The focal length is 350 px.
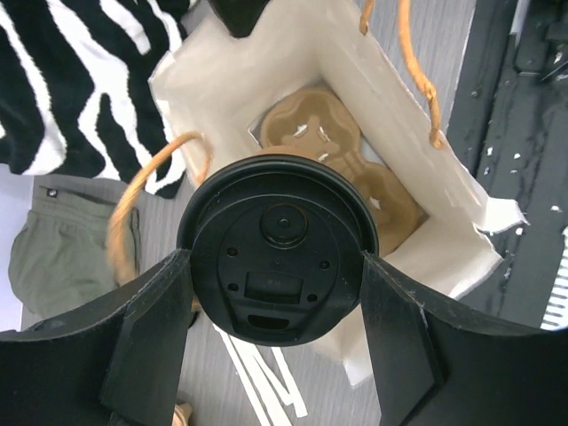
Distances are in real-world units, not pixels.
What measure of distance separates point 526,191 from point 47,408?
465mm

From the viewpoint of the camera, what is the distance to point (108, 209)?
0.56 meters

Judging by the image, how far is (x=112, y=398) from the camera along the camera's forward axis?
70mm

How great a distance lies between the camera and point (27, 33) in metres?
0.40

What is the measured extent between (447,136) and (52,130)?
1.649ft

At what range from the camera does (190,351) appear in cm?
56.2

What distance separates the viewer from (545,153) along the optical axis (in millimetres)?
383

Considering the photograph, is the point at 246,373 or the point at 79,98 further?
the point at 246,373

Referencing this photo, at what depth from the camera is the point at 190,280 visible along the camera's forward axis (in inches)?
5.11

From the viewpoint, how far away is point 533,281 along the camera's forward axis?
0.39 meters

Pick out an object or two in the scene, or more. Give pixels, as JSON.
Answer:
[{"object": "paper bag", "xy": [390, 133]}]

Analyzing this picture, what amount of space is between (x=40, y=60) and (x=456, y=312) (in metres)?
0.51

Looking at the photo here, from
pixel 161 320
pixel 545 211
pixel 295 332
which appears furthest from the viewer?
pixel 545 211

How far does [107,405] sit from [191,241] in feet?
0.26

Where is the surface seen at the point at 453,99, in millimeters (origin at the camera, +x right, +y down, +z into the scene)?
(202, -138, 416)

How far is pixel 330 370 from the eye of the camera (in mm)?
485

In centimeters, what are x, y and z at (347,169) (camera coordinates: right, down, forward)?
(7.4, -5.3, 41.2)

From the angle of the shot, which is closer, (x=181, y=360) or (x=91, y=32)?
(x=181, y=360)
